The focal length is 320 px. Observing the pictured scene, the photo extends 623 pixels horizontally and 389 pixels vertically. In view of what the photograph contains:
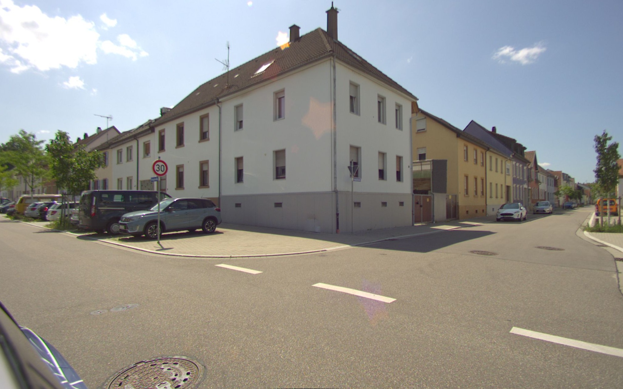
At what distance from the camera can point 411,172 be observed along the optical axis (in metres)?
20.2

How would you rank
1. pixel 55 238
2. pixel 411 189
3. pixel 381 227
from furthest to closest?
1. pixel 411 189
2. pixel 381 227
3. pixel 55 238

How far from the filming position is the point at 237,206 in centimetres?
1904

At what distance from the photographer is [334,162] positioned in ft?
47.5

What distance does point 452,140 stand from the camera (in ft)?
89.4

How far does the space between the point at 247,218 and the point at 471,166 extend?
2168 cm

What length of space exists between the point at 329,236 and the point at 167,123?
17947 mm

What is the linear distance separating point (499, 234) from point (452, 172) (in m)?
12.2

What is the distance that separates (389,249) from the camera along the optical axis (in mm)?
10726

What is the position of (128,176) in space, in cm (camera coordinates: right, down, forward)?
(-1687, -153, 3076)

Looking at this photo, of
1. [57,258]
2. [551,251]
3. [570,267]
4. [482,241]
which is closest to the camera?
[570,267]

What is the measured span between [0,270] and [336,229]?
1084cm

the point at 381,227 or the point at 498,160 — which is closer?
the point at 381,227

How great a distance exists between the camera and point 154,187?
26779mm

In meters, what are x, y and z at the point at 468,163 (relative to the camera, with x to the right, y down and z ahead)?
(14.36, -2.60, 28.76)

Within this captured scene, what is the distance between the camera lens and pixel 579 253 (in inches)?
384

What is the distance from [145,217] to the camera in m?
12.5

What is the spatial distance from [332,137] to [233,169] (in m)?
7.53

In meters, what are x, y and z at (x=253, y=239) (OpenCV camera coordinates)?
(-2.11, 1.78, 12.81)

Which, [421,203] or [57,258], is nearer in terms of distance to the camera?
[57,258]

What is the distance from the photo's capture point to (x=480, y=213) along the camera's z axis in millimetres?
30998

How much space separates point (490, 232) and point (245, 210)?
1311 centimetres

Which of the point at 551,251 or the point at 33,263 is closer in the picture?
the point at 33,263
